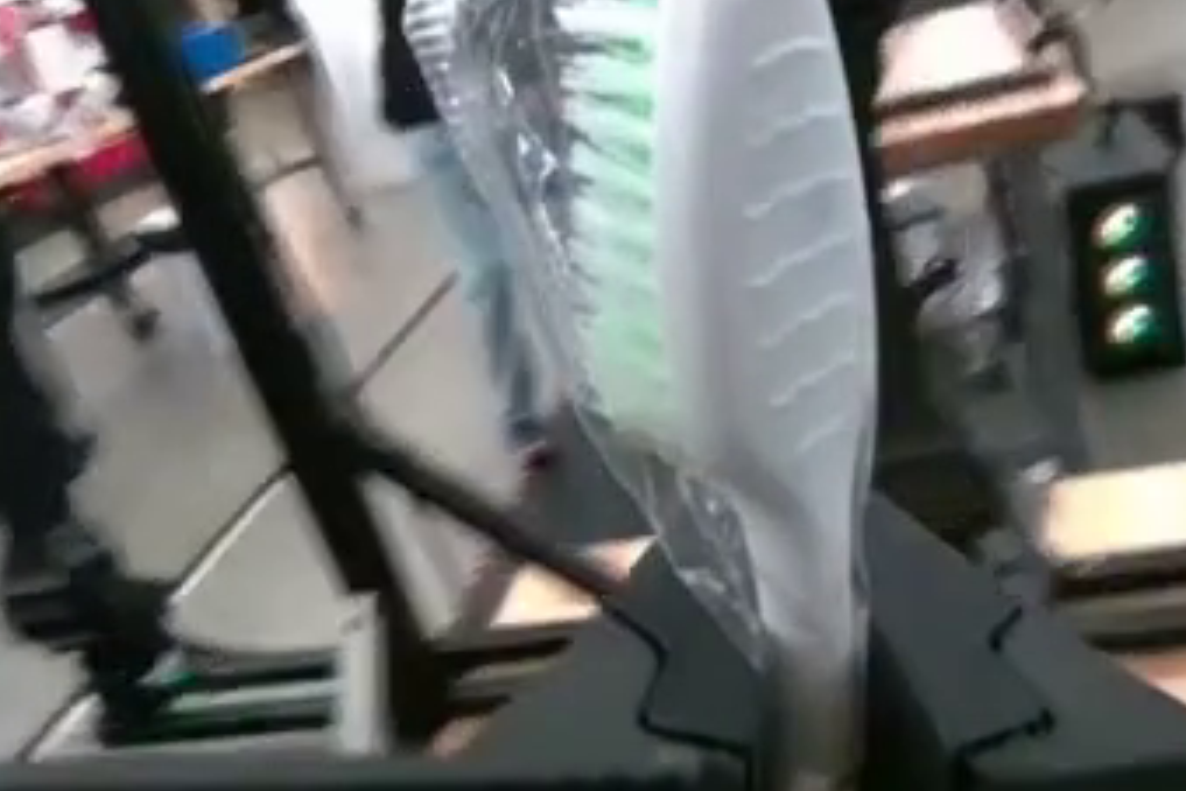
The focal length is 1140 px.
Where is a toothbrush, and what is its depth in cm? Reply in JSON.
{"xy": [722, 243], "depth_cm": 7.3}
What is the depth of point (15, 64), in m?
4.39
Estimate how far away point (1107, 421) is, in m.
2.45
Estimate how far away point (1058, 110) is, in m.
1.77
